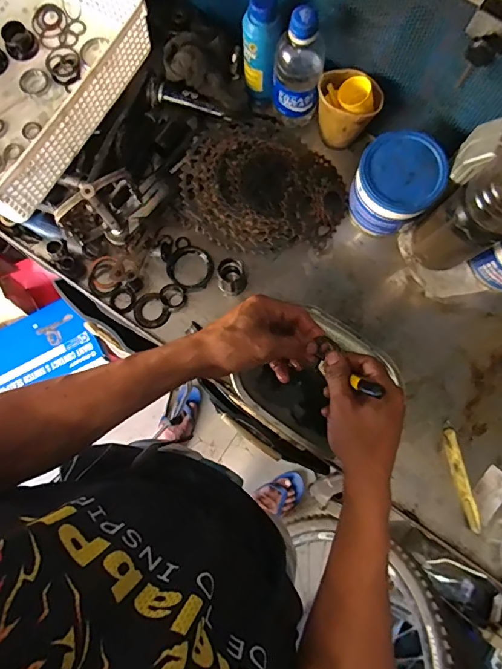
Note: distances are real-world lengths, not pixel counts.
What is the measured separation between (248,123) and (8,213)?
13.42 inches

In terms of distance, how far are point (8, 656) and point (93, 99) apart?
22.50 inches

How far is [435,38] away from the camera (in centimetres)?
46.6

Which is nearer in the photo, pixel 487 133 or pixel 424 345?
pixel 487 133

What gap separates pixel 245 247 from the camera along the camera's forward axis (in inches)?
23.38

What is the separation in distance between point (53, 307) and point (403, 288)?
0.733m

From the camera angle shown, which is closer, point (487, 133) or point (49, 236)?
point (487, 133)

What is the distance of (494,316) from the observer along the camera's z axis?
1.947 feet

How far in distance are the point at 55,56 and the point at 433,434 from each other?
2.370 ft

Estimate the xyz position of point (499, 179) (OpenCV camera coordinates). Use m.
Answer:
(0.226, -0.140, 0.394)

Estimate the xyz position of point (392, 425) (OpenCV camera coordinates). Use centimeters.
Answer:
(13.2, 8.5, 40.4)

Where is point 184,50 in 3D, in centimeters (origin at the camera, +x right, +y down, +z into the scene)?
(-9.2, -38.9, 59.5)

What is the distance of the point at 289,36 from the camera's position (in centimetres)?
49.6

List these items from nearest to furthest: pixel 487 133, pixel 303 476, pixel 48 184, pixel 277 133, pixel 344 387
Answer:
1. pixel 344 387
2. pixel 487 133
3. pixel 48 184
4. pixel 277 133
5. pixel 303 476

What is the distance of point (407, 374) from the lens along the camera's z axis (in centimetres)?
57.4

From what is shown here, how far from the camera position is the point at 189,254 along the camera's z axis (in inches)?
23.93

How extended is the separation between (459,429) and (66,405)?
0.471 meters

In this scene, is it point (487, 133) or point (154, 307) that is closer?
point (487, 133)

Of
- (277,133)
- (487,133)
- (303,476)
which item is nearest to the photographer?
(487,133)

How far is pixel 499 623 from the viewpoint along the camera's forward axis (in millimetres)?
1008

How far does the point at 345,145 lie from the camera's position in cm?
61.0

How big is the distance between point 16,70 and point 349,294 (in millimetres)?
552

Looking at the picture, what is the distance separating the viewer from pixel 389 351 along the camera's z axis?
581 mm
